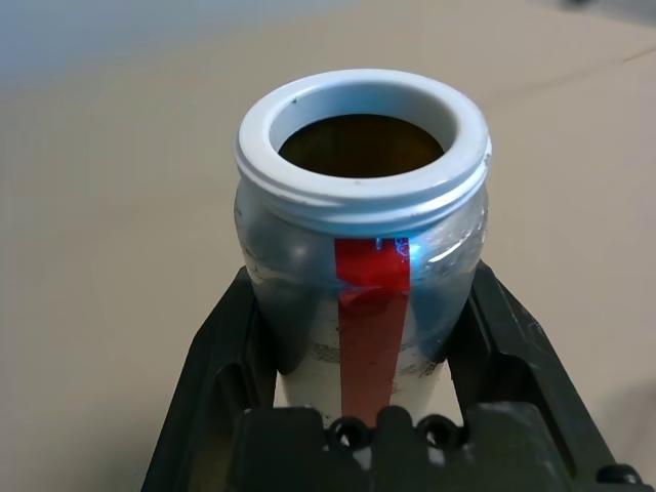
> Need depth of the spot at (299, 122) from the camera. Report lengths in centimetres.
8.8
> From this vantage point, how far off is the upright bottle located at (362, 206), in centimetres?
6.3
> Which is further into the scene, the spot at (350, 363) or the spot at (170, 459)?
spot at (350, 363)
